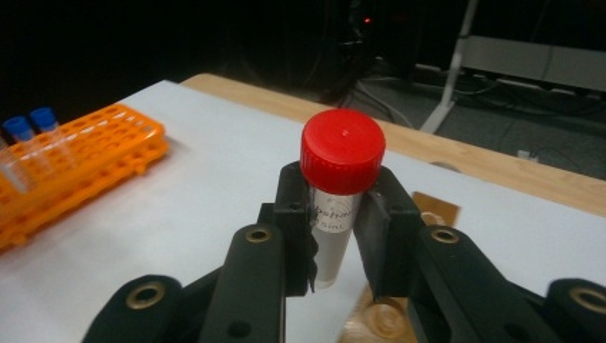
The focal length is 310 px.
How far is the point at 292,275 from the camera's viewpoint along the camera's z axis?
7.8 centimetres

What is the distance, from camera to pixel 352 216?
0.092 m

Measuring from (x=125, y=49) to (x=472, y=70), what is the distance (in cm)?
186.3

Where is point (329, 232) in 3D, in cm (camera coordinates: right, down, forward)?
(0.8, 1.9, 9.5)

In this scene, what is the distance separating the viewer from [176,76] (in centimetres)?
138.1

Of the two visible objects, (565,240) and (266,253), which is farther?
(565,240)

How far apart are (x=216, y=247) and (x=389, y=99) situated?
1.672 metres

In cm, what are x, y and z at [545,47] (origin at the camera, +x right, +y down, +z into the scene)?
(103.6, -52.6, 131.6)

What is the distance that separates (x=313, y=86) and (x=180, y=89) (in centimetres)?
114.8

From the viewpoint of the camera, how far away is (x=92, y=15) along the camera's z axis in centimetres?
99.0

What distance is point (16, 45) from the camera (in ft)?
2.699

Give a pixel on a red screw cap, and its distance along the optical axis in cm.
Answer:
(343, 153), 7.5 cm

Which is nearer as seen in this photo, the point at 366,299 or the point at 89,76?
the point at 366,299

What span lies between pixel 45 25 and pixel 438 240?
118.8cm

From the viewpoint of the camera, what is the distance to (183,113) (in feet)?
1.709

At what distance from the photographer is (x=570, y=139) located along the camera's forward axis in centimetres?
145.4

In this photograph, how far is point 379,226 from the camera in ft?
0.251

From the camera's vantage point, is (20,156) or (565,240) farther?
(20,156)
